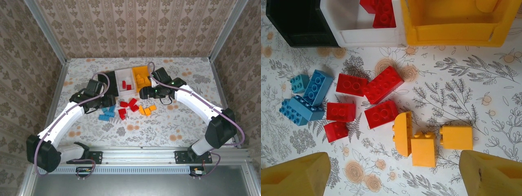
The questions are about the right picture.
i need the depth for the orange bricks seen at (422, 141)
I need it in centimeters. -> around 21.9 centimeters
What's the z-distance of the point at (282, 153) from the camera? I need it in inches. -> around 14.2 inches
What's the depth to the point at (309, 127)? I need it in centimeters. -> around 33.3 centimeters
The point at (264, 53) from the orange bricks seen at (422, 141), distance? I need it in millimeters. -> around 431 millimeters
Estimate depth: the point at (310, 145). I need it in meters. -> around 0.331 meters
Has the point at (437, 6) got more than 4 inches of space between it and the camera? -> yes
